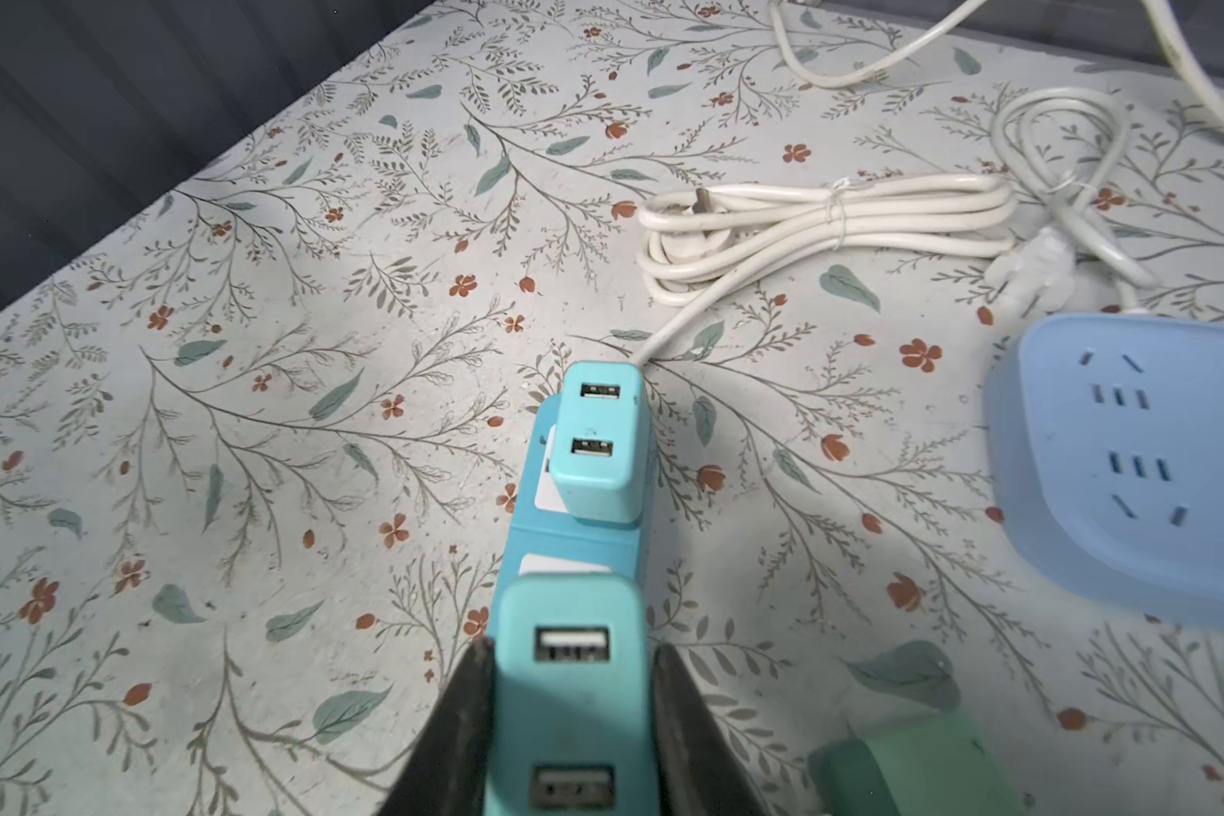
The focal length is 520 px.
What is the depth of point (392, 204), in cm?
35.5
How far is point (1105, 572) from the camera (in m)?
0.159
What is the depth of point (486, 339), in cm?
28.1
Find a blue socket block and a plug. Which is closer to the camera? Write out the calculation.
Blue socket block: pixel (573, 767), depth ≈ 7.5 cm
Plug: pixel (1033, 269), depth ≈ 22.6 cm
Compare the depths: 7.5 < 22.6
Closer: blue socket block
